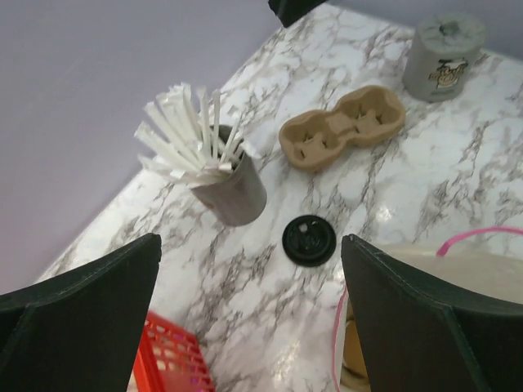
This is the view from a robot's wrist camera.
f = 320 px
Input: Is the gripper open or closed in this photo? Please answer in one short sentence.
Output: The gripper is open.
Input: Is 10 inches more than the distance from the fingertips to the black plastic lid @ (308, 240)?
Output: No.
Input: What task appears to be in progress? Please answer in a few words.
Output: Sorting or picking up tabletop items.
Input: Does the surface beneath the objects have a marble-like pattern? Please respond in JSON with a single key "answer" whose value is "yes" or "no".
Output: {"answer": "yes"}
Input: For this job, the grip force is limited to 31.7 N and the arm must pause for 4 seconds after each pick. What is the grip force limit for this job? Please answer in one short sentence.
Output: The grip force limit is 31.7 N.
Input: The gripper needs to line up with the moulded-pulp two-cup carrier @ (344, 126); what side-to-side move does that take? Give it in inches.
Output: Right 5.7 inches.
